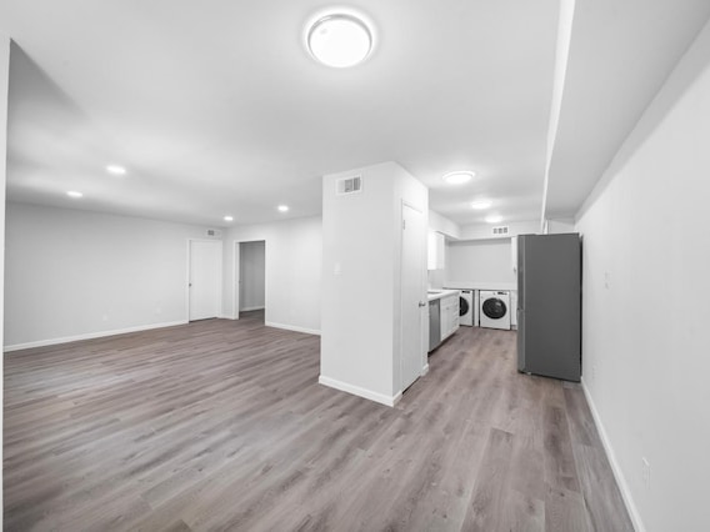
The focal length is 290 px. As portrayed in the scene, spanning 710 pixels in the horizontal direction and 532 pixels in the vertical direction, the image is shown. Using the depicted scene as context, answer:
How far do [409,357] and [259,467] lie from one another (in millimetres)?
1869

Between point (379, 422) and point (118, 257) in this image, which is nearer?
point (379, 422)

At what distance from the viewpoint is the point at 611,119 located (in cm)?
163

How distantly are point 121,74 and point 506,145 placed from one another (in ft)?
9.47

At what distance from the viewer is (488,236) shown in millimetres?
7027

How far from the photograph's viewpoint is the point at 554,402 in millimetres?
3000

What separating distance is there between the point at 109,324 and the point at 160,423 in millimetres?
4625

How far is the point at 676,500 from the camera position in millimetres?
1152

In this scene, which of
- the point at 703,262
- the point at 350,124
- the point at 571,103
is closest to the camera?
the point at 703,262

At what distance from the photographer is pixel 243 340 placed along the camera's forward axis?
5529 millimetres

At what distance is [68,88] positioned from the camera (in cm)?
180

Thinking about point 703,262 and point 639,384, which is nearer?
point 703,262

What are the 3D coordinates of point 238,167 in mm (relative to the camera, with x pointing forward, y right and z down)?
(3237, -1322, -1112)

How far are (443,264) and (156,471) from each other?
5706 millimetres

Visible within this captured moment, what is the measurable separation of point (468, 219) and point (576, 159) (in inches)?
174

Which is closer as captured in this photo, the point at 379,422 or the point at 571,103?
the point at 571,103

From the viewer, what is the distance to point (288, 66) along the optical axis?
1587 millimetres

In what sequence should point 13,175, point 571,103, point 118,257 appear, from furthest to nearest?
point 118,257
point 13,175
point 571,103

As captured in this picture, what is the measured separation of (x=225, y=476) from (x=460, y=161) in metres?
3.34

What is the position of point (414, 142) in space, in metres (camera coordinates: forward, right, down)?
(2.55, 0.53, -1.09)

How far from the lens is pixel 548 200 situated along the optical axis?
3.61 metres

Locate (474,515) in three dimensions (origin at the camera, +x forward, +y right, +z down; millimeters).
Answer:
(1625, 674, 1407)

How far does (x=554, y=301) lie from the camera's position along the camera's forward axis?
3.61m
